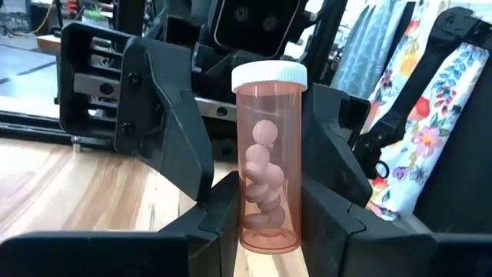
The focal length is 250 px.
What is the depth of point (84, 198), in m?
0.359
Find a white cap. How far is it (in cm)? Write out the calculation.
Position in the image: (264, 70)
Endpoints: (232, 77), (307, 74)
Size in the image = √((307 − 232)² + (77 − 74)²) = 75 px
Physical size ≈ 2.8 cm
Depth = focal length × physical size / size in the image = 250 × 2.8 / 75 = 9.3 cm
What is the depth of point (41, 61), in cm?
342.3
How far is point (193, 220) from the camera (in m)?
0.064
